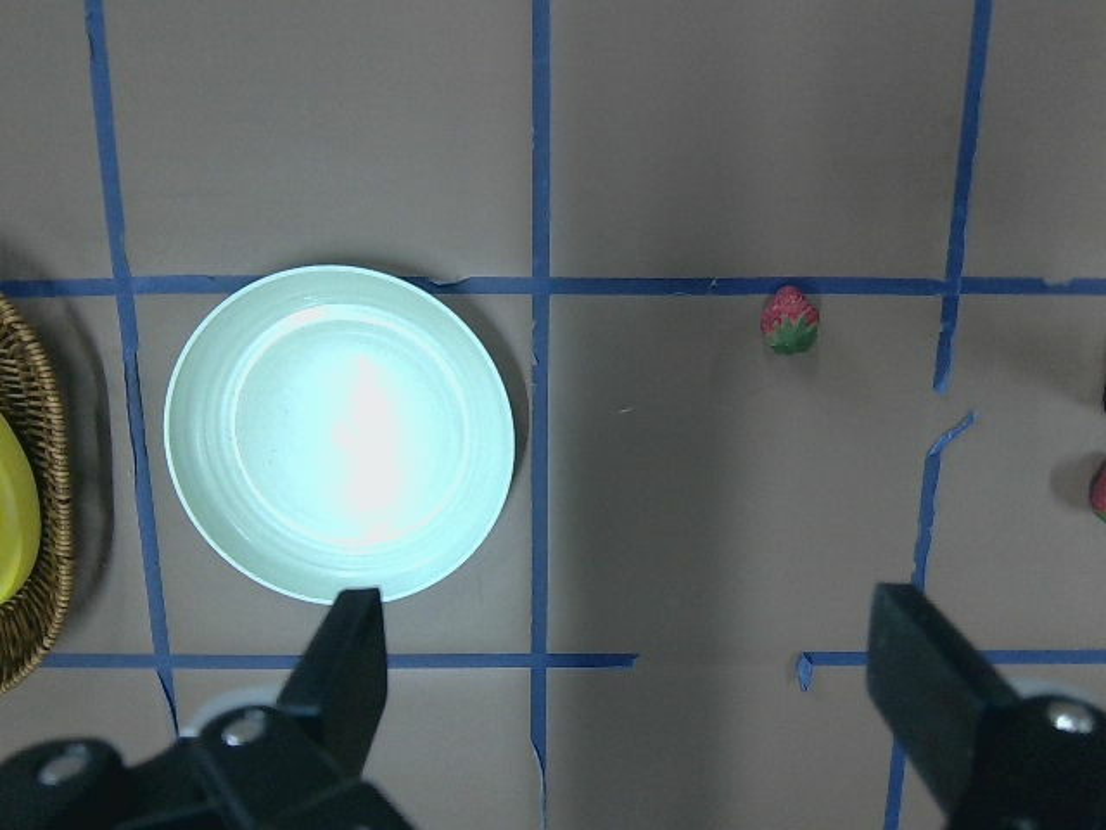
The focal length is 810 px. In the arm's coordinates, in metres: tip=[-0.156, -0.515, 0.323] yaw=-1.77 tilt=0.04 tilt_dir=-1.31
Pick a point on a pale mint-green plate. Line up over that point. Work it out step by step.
Pale mint-green plate: pixel (339, 433)
Spot straight below the gripper: (579, 376)
Error right in the image ≈ -0.140 m
Error up in the image ≈ -0.029 m
Image right, in the arm's axes = (cos(yaw), sin(yaw)) = (cos(-1.77), sin(-1.77)) = (-0.198, -0.980)
Image up, in the arm's axes = (-sin(yaw), cos(yaw)) = (0.980, -0.198)
Move = error right * image right + error up * image up = -0.140 * (-0.198, -0.980) + (-0.029) * (0.980, -0.198) = (-0.001, 0.143) m
New position = tip + move = (-0.156, -0.515) + (-0.001, 0.143) = (-0.157, -0.372) m
Length of the move = sqrt((-0.001)^2 + 0.143^2) = 0.143 m
Lined up before moving (within 0.02 m)? 0.143 >= 0.02, so no
